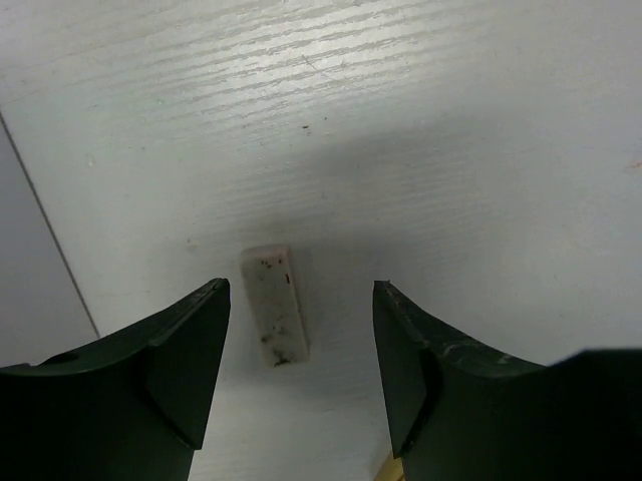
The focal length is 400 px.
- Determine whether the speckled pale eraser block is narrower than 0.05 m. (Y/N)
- Y
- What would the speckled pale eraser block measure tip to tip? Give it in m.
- 0.054 m
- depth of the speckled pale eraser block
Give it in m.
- 0.170 m
